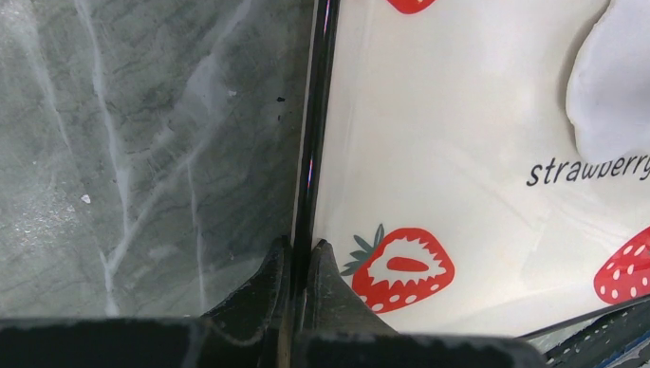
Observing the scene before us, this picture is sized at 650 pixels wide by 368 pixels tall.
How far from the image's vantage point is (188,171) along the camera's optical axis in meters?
0.127

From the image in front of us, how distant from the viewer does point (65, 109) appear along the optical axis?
10.6 centimetres

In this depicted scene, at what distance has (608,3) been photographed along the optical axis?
16.6cm

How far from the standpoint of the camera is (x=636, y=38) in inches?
6.93

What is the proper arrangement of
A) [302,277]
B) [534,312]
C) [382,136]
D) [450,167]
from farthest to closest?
[534,312]
[450,167]
[382,136]
[302,277]

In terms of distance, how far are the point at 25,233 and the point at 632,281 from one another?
355 millimetres

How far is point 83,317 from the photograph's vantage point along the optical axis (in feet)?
0.434

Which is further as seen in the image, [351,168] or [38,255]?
[351,168]

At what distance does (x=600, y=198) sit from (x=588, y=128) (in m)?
0.059

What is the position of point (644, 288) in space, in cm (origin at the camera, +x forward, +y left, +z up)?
(30.2, -24.1, -7.9)

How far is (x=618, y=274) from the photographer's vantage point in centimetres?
27.4

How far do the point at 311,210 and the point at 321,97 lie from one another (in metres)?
0.038

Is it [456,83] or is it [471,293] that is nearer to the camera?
[456,83]

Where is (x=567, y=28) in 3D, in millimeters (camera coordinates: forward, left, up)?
(163, -96, 61)

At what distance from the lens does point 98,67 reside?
0.105 meters

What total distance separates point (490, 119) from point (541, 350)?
0.213 metres

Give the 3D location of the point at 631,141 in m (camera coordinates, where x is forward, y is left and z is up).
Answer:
(0.209, -0.157, 0.021)

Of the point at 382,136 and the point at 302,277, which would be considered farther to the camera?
the point at 382,136

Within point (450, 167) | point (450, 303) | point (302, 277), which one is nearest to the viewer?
point (302, 277)

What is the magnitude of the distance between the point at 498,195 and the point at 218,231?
128 millimetres

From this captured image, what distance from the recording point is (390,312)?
193mm

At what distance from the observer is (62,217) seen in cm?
11.7

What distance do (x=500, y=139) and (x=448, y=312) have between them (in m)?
0.095
